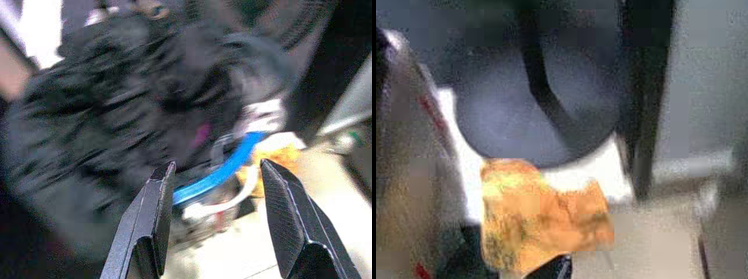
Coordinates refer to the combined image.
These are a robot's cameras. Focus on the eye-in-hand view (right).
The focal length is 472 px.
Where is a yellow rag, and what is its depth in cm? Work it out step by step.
Location: (542, 229)
Endpoints: (480, 219), (608, 216)
Size in the image = sqrt((608 - 480)^2 + (219 - 216)^2) = 128 px
Actual size ≈ 21.7 cm
Distance from the camera = focal length * actual size / size in the image = 472 * 21.7 / 128 = 80.0 cm
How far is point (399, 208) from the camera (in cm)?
64.7
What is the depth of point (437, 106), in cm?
86.5
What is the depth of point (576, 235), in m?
0.808
